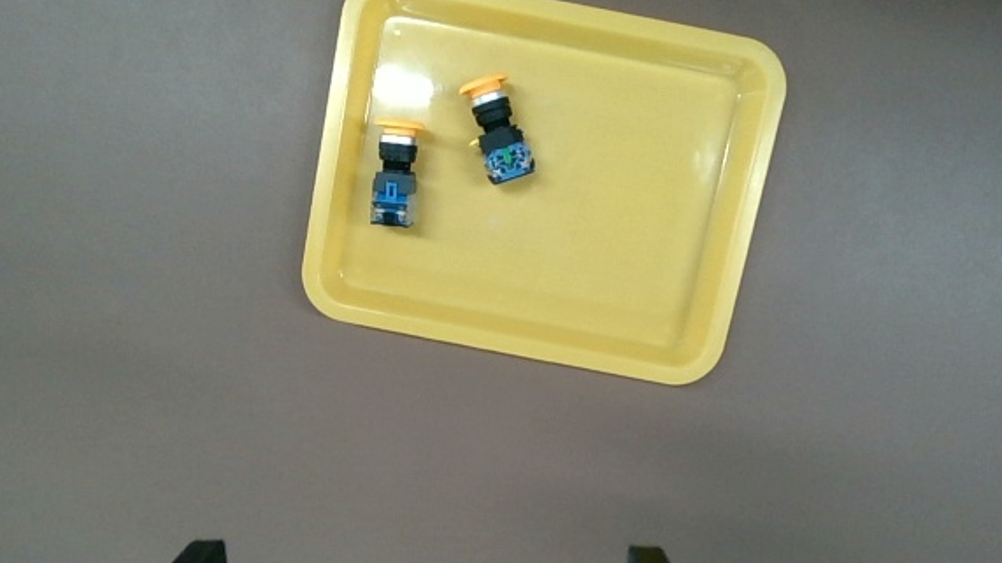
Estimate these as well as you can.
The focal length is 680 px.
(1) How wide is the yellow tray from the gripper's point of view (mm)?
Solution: 331 millimetres
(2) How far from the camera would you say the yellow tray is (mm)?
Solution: 547 millimetres
